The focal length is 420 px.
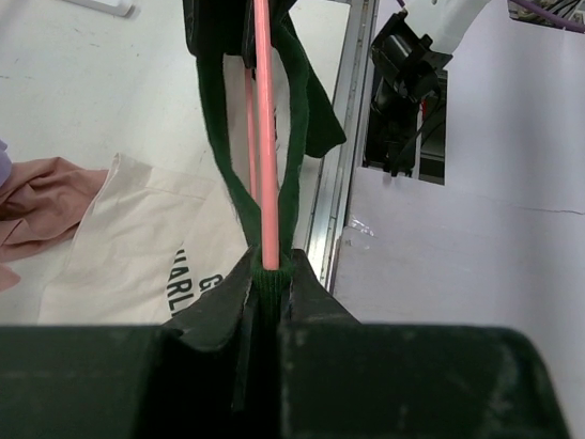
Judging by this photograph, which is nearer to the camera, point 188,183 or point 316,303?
point 316,303

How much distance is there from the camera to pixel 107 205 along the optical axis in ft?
1.713

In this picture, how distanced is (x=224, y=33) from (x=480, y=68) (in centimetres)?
59.7

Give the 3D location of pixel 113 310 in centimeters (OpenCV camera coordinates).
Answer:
(-20.1, 10.2, 47.2)

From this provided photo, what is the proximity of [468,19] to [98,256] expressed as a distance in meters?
0.494

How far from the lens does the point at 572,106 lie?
25.23 inches

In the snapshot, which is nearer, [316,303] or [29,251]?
[316,303]

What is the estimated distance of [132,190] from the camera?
1.748ft

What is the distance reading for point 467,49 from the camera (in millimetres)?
672

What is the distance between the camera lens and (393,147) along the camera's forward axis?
0.572 meters

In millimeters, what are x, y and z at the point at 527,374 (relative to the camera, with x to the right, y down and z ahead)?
(18, 12, 33)

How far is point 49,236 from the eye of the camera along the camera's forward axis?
48.5 cm

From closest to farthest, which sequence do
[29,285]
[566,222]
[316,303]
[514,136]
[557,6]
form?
[316,303] → [29,285] → [566,222] → [514,136] → [557,6]

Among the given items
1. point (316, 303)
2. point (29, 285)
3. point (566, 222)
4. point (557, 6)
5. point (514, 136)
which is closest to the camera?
point (316, 303)

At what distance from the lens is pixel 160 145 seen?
0.563 meters

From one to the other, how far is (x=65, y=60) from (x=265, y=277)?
2.109 feet

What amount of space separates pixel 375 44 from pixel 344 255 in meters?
0.257

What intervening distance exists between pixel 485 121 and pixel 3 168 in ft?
2.011

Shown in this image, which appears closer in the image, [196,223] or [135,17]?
[196,223]

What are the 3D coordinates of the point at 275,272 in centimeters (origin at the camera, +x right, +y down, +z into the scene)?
(-0.5, 1.5, 11.6)

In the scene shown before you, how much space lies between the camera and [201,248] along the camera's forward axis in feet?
1.670

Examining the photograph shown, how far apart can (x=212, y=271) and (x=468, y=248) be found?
1.059 ft

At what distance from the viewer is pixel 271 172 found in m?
0.121
